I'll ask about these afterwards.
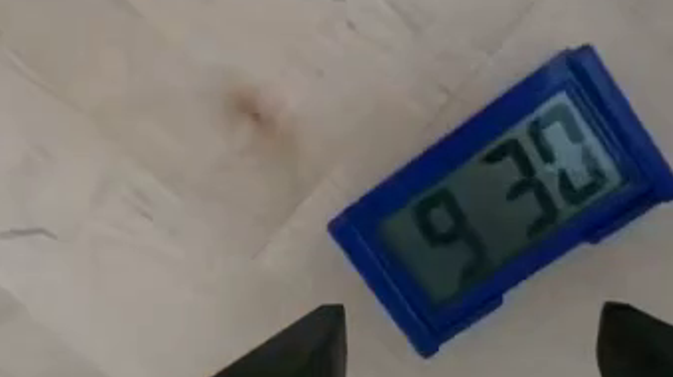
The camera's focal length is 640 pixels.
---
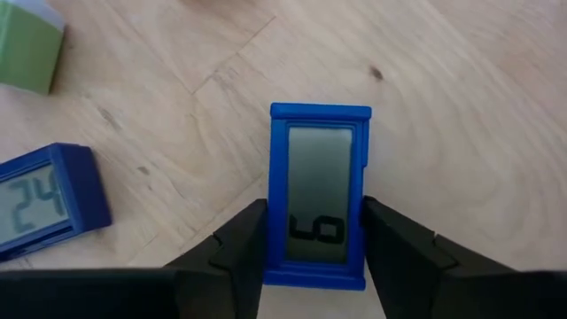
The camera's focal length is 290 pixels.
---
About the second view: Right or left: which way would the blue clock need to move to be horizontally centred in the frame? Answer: right
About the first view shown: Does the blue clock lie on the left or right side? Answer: right
